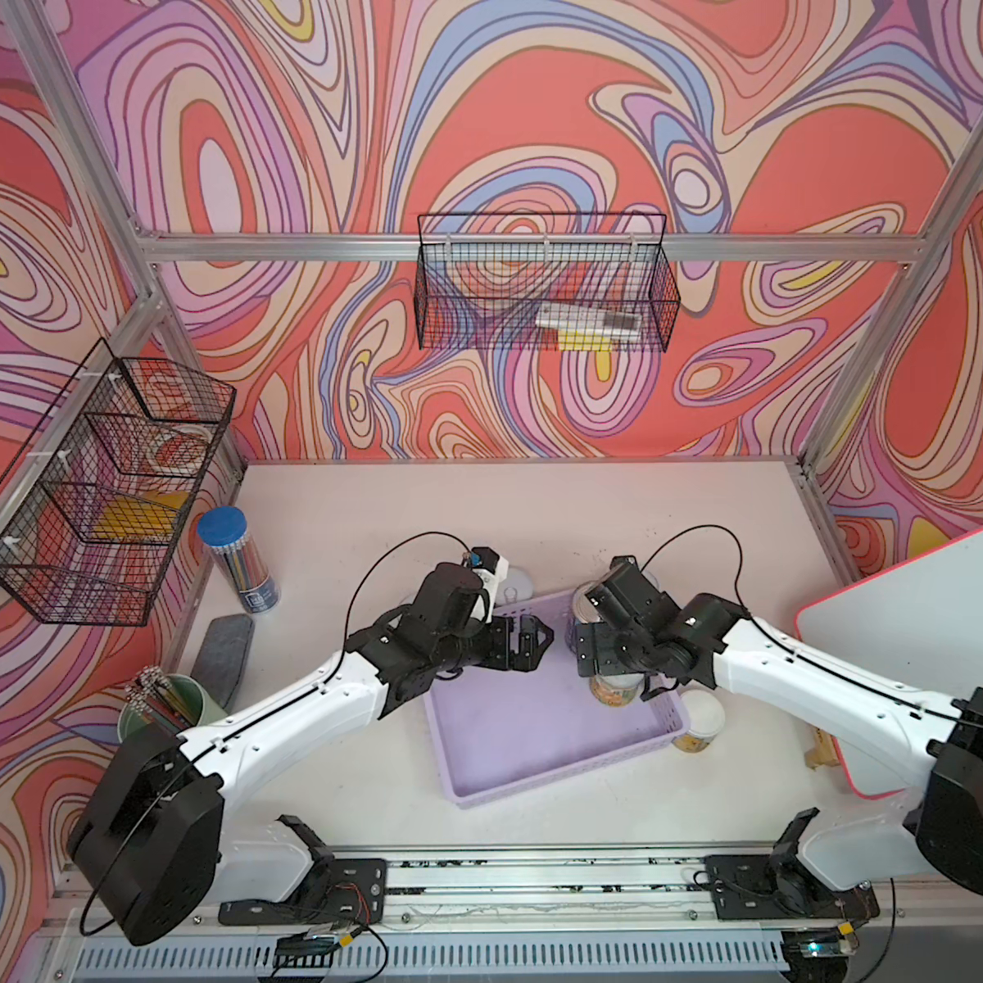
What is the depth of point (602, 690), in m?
0.88
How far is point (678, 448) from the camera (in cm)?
125.2
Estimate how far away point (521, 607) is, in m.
0.94
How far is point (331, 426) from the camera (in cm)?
119.6
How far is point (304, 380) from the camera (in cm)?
111.8
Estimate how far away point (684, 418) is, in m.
1.19
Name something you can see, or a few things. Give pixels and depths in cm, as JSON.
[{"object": "blue lid pencil tube", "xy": [260, 592], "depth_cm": 97.1}]
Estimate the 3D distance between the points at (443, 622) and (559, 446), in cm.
69.4
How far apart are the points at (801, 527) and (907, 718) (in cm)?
74.7
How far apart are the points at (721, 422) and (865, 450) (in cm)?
25.6
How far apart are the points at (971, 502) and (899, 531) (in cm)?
16.7
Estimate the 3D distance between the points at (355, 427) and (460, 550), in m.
0.56
